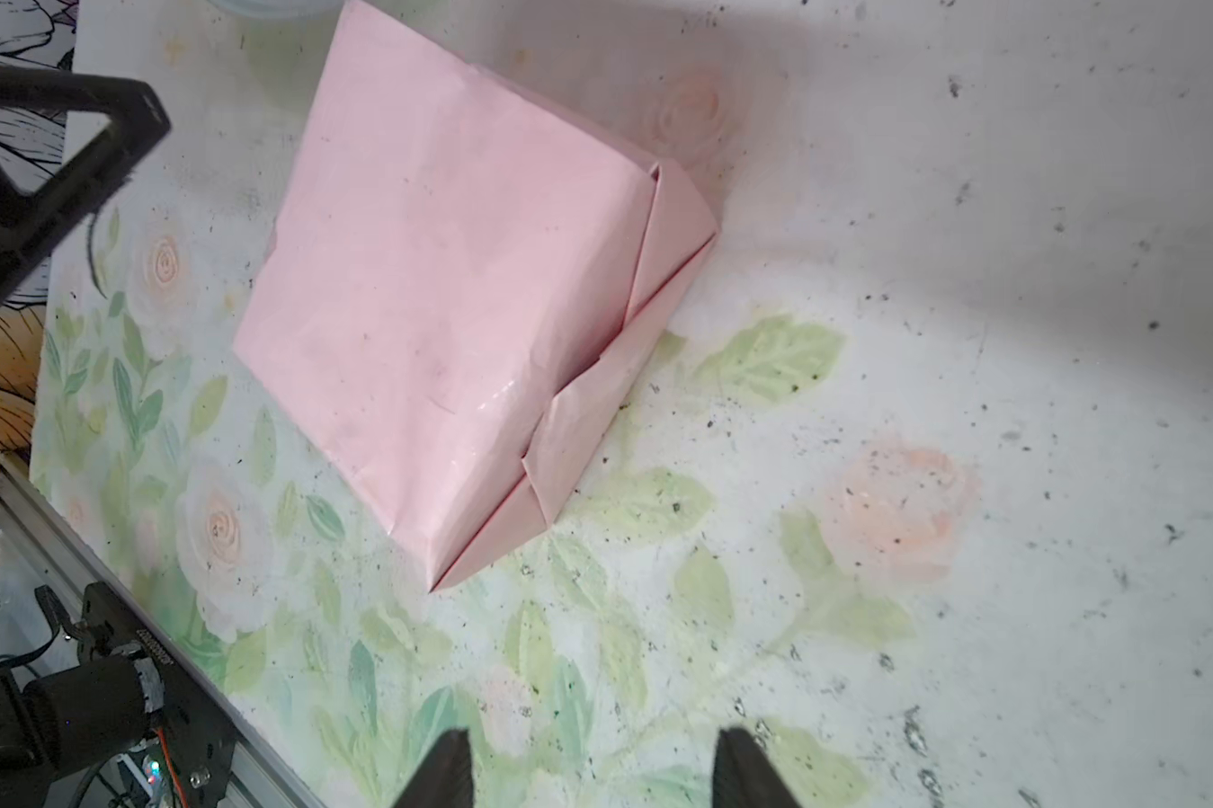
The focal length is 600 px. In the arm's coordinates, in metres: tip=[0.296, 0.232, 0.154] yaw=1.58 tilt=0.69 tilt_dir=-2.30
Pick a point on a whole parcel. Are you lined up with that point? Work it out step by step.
Whole parcel: at (444, 294)
Where the gripper would land if lowered vertically: (791, 558)
Gap right in the picture ≈ -0.085 m
Gap up in the picture ≈ 0.083 m
Picture right, in the arm's axes = (cos(yaw), sin(yaw)) = (cos(1.58), sin(1.58)) = (-0.009, 1.000)
Picture up, in the arm's axes = (-sin(yaw), cos(yaw)) = (-1.000, -0.009)
Move = gap right × picture right + gap up × picture up = -0.085 × (-0.009, 1.000) + 0.083 × (-1.000, -0.009) = (-0.082, -0.086) m
Target = tip + move = (0.296, 0.232) + (-0.082, -0.086) = (0.214, 0.146) m
Distance to move = √((-0.082)² + (-0.086)²) = 0.119 m
Lined up (within 0.02 m)? 0.119 ≥ 0.02, so no
